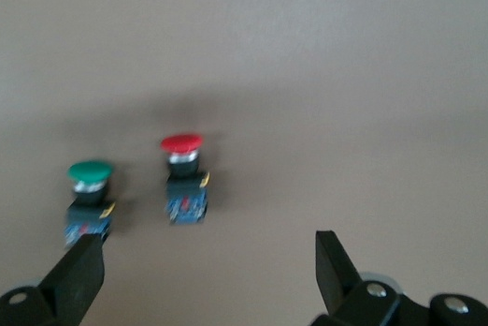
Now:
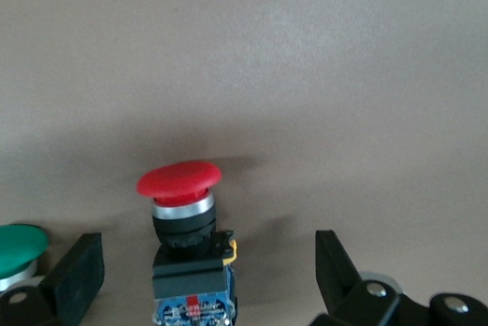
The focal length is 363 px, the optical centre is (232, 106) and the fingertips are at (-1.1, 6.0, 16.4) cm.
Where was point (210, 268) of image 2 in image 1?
[195, 186]
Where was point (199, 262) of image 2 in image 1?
[190, 182]
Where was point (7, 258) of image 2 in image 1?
[95, 175]
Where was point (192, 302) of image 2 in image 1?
[184, 202]
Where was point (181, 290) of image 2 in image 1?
[180, 196]
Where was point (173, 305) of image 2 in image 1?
[175, 203]
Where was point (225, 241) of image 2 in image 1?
[202, 175]
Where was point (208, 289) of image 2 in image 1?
[193, 196]
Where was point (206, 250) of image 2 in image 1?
[193, 177]
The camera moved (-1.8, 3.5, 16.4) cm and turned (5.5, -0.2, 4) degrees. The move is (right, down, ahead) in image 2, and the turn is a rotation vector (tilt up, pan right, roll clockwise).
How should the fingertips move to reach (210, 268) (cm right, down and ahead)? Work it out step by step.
In image 1: (195, 186)
Lens distortion: small
Without the rotation = (195, 186) rotated by (-5.5, 0.2, -4) degrees = (202, 226)
Disparity in y = 226 - 268 = -42 px
Pixels from centre = 226 - 106 = 120 px
Depth = (focal length × move down - pixels from centre × move ahead) / disparity = (363 × 3.5 - 120 × 16.4) / (-42) = (1270.5 - 1968) / (-42) = -697.5 / (-42) = 16.6 cm
Right of the camera = (x - centre x) × depth / focal length = (210 - 232) × 16.6 / 363 = -1.0 cm
Down from the camera = (y - centre y) × depth / focal length = (268 - 106) × 16.6 / 363 = 7.4 cm
From the fingertips = (right, down, depth) - fingertips = (-1.0, 7.4, 16.6) - (-1.1, 6.0, 16.4) = (0.1, 1.4, 0.2) cm
Between the fingers? maybe
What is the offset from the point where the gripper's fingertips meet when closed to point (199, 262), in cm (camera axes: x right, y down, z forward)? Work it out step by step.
In image 1: (190, 182)
Lens distortion: small
Without the rotation = (190, 182) rotated by (-5.5, 0.2, -4) degrees = (197, 222)
Disparity in y = 222 - 262 = -40 px
Pixels from centre = 222 - 106 = 116 px
Depth = (focal length × move down - pixels from centre × move ahead) / disparity = (363 × 3.5 - 116 × 16.4) / (-40) = (1270.5 - 1902.4) / (-40) = -631.9 / (-40) = 15.8 cm
Right of the camera = (x - centre x) × depth / focal length = (199 - 232) × 15.8 / 363 = -1.4 cm
Down from the camera = (y - centre y) × depth / focal length = (262 - 106) × 15.8 / 363 = 6.8 cm
From the fingertips = (right, down, depth) - fingertips = (-1.4, 6.8, 15.8) - (-1.1, 6.0, 16.4) = (-0.3, 0.8, -0.6) cm
Between the fingers? yes
